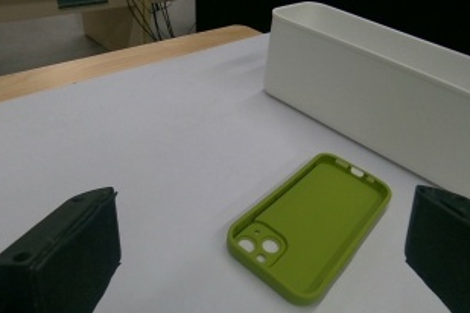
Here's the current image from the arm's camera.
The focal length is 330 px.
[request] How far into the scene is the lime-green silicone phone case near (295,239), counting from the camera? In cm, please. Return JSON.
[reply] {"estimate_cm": 24.7}
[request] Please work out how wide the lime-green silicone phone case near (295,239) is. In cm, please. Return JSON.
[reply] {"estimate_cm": 7.6}
